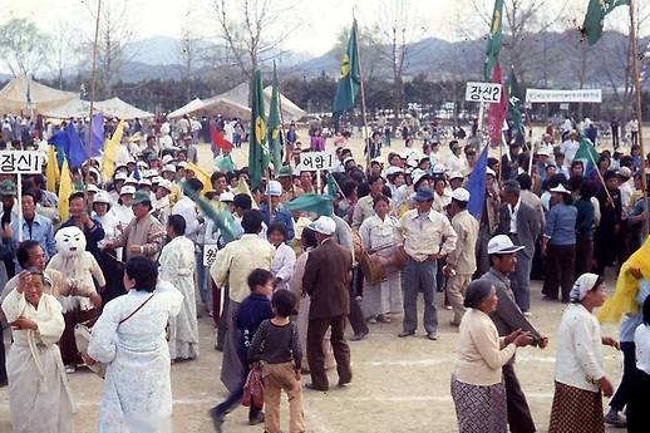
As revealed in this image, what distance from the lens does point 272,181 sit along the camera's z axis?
1252 cm

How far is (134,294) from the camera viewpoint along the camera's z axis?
665cm

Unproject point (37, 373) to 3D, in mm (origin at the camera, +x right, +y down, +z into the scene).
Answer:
(-2171, 1182, 6858)

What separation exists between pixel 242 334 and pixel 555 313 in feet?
19.4

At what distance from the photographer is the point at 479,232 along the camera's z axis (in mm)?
12589

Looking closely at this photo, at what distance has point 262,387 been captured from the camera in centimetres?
757

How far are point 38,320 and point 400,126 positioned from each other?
151 ft

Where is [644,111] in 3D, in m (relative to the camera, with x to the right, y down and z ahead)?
(18.00, -5.94, 52.32)

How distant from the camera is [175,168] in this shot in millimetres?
14894

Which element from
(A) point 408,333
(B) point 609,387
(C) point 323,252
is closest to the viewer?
(B) point 609,387

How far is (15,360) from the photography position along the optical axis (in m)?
6.87

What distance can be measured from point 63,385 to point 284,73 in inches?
2519

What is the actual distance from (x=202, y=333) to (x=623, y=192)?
7074 millimetres

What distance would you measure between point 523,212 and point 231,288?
486 centimetres

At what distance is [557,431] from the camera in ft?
21.9

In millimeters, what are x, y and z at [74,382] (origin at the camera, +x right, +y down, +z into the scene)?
(-2556, 1691, 9297)

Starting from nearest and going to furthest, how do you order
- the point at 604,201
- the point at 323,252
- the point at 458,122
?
the point at 323,252
the point at 604,201
the point at 458,122

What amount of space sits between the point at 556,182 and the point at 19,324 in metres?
8.42

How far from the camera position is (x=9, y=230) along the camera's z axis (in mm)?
10556

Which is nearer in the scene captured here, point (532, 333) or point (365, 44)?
point (532, 333)

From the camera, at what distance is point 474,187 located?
458 inches

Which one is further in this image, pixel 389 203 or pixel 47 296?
pixel 389 203

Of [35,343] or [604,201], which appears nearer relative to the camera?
[35,343]
